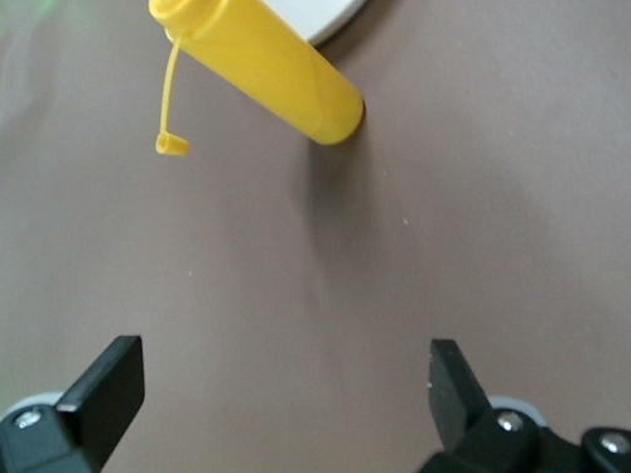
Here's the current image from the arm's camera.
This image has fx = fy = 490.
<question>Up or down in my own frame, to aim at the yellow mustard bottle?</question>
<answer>Up.</answer>
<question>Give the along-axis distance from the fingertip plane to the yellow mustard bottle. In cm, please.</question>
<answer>8.0 cm.</answer>
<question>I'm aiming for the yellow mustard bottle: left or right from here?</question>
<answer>Left.</answer>
